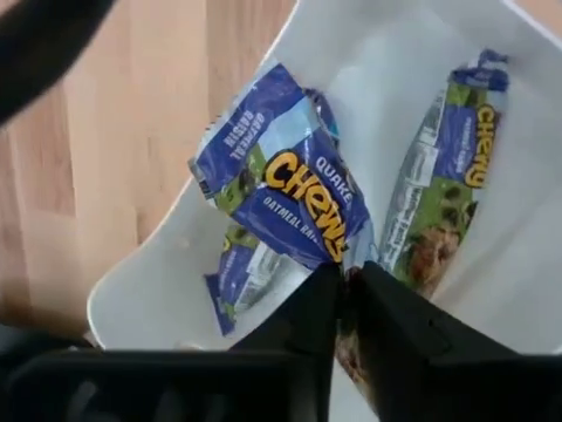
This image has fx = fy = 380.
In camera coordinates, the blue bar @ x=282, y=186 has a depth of 4.3 inches.
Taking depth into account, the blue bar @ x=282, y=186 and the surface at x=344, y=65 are 3.8 inches apart.
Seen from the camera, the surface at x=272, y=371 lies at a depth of 1.4 inches.
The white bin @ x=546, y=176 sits 6.7 inches from the camera.
